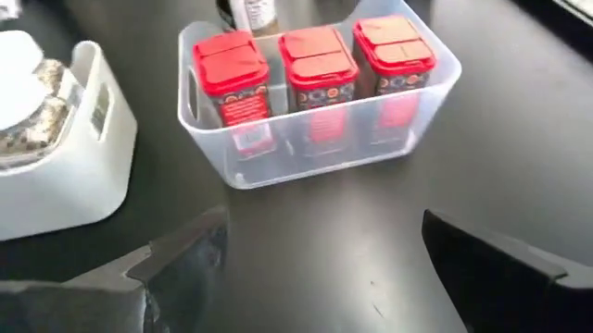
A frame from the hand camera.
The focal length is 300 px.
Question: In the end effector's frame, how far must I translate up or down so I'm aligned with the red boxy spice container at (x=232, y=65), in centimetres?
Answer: up by 4.9

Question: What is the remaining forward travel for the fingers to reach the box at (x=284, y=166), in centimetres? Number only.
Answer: 12.0

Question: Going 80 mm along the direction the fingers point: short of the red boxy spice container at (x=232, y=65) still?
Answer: Yes.

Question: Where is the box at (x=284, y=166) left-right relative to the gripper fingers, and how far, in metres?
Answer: left by 0.023

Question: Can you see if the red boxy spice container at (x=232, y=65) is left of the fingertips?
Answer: Yes.

